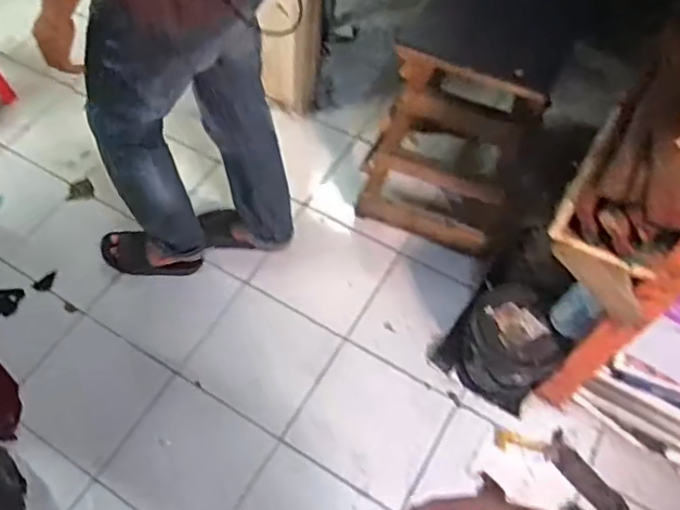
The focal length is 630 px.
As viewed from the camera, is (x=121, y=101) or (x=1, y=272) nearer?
(x=121, y=101)

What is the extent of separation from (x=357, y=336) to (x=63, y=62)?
0.927 meters

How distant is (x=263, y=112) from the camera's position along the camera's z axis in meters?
1.380

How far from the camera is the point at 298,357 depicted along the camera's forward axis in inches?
59.63

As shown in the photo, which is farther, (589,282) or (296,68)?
(296,68)

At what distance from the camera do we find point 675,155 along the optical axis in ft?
3.056

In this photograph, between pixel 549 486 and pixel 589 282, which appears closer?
pixel 589 282

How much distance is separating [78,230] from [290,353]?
701 mm

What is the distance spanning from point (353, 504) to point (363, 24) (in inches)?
62.83

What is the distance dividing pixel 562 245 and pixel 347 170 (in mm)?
1034

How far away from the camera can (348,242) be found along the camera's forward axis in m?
1.729

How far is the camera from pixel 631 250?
1061mm

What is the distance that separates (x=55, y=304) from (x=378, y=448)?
2.918ft

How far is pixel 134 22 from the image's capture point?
99.1cm

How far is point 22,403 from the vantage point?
1.409 m

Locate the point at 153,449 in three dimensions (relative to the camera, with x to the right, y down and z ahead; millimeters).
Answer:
(-429, 445, 1386)

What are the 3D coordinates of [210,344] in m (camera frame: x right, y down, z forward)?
(-0.327, 0.224, 1.539)

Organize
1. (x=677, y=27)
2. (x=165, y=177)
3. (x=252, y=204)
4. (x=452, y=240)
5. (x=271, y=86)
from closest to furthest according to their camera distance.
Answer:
1. (x=677, y=27)
2. (x=165, y=177)
3. (x=252, y=204)
4. (x=452, y=240)
5. (x=271, y=86)

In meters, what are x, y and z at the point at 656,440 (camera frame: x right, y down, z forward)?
(0.681, 0.407, 1.482)

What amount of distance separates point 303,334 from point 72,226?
72.7 centimetres

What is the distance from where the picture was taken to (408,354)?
158.5 centimetres

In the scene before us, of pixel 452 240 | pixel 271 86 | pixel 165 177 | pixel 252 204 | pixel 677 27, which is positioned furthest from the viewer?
pixel 271 86

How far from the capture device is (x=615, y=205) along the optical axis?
1004 mm
